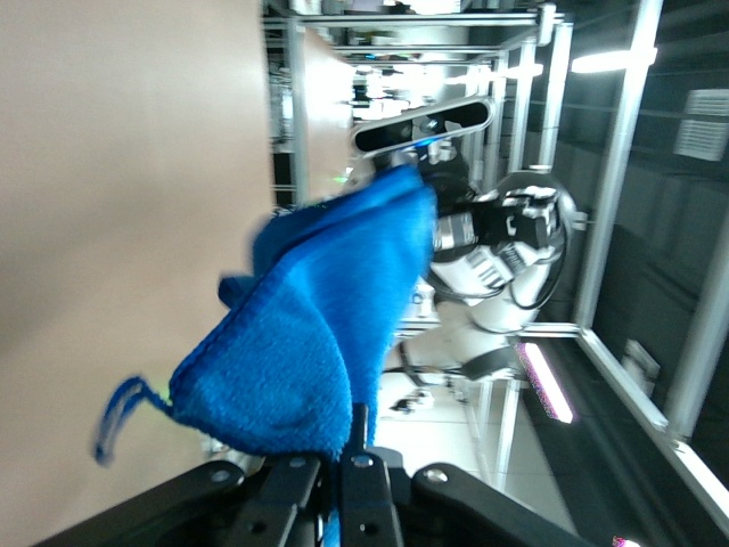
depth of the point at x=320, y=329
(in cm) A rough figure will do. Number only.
14
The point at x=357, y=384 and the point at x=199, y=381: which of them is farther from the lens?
point at x=357, y=384
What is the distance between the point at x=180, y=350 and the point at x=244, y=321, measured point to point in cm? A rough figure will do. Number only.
83
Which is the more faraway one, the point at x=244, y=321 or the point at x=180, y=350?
point at x=180, y=350
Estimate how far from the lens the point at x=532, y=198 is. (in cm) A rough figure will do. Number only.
46
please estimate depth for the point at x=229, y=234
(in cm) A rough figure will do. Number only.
115
